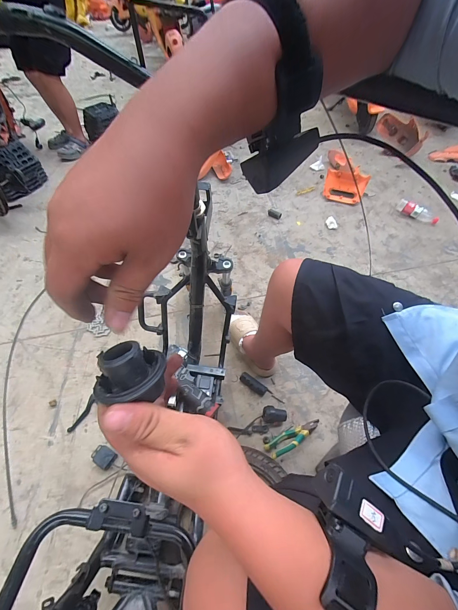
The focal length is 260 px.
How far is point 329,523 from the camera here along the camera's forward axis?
213 millimetres

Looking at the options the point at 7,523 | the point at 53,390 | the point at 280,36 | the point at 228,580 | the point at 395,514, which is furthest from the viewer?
the point at 53,390

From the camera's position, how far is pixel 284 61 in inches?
6.33

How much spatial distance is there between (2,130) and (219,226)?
131.8 centimetres

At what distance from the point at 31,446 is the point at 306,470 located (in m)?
0.822

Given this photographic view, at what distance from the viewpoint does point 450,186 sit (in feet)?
5.550

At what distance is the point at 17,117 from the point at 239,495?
2.889 metres

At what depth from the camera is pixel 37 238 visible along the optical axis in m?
1.325

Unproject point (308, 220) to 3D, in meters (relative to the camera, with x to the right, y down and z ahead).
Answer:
(0.447, -0.480, 1.478)

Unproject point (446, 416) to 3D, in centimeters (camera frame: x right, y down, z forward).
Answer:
(22.7, 11.7, 27.3)

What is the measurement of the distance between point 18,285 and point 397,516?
1447 millimetres

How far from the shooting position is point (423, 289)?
1149 millimetres

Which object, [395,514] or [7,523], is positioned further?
[7,523]

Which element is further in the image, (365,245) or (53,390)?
(365,245)

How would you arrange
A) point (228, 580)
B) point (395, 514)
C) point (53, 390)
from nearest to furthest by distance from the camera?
point (228, 580) → point (395, 514) → point (53, 390)

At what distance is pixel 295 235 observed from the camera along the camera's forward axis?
4.544ft

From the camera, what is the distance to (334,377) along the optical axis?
0.486m

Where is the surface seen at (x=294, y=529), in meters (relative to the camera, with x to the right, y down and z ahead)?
(0.050, 0.171, 0.199)

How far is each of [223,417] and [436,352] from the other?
24.88 inches

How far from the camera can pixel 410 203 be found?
1446 mm

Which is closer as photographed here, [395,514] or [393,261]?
[395,514]

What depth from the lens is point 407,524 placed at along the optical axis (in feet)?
0.877

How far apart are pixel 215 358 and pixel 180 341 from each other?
152 mm
